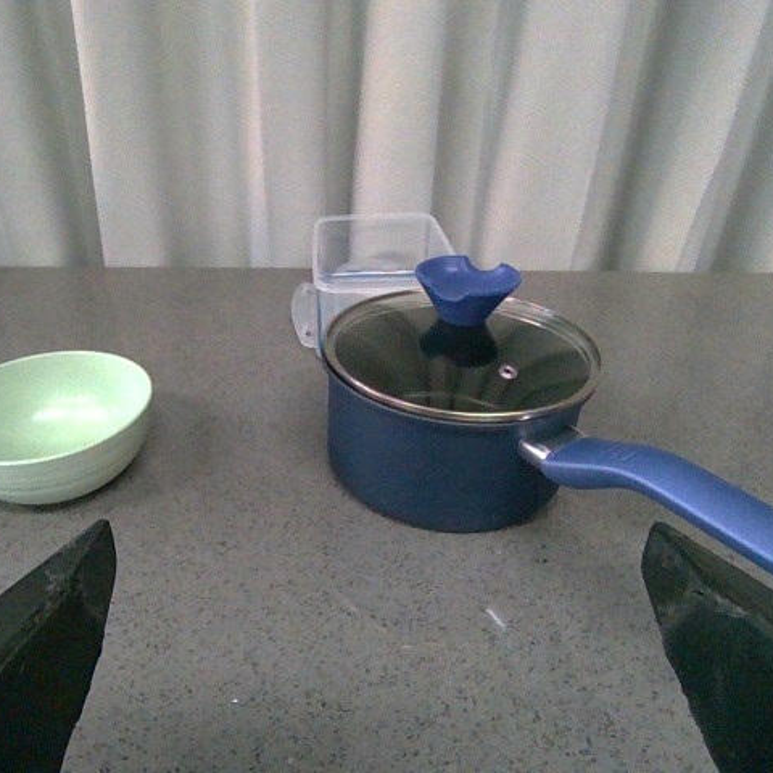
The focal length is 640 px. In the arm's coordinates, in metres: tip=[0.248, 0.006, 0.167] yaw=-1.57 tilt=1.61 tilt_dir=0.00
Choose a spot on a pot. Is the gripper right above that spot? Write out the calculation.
Pot: at (480, 467)
Going straight down, the gripper lands: below the picture
Gap right in the picture ≈ 0.077 m
Gap up in the picture ≈ 0.209 m
Picture right, in the arm's axes = (cos(yaw), sin(yaw)) = (cos(-1.57), sin(-1.57)) = (0.001, -1.000)
Picture up, in the arm's axes = (-sin(yaw), cos(yaw)) = (1.000, 0.001)
Move = gap right * picture right + gap up * picture up = 0.077 * (0.001, -1.000) + 0.209 * (1.000, 0.001) = (0.209, -0.077) m
Goal = tip + move = (0.248, 0.006) + (0.209, -0.077) = (0.457, -0.071) m
Length of the move = sqrt(0.209^2 + (-0.077)^2) = 0.223 m
Lined up (within 0.02 m)? 0.223 >= 0.02, so no
